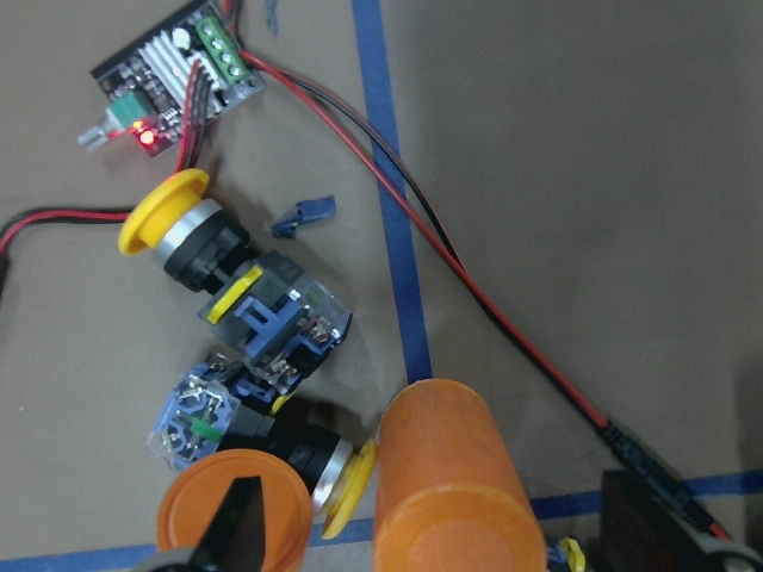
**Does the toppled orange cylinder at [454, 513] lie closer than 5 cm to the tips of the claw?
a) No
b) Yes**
b

